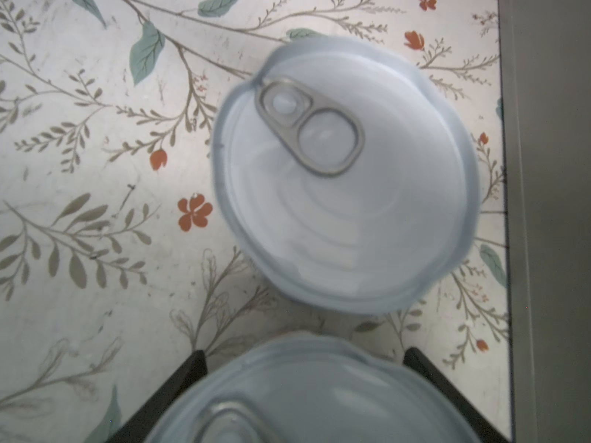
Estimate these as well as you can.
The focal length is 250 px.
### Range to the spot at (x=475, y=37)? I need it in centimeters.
It's 17.4 cm away.

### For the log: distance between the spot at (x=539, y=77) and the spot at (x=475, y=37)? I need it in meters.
Estimated: 0.061 m.

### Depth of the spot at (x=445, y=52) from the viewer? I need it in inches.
That's 6.6 in.

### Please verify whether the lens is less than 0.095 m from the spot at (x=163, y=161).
No

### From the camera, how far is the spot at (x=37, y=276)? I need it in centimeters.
The depth is 10.6 cm.

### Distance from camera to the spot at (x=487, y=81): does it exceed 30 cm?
No

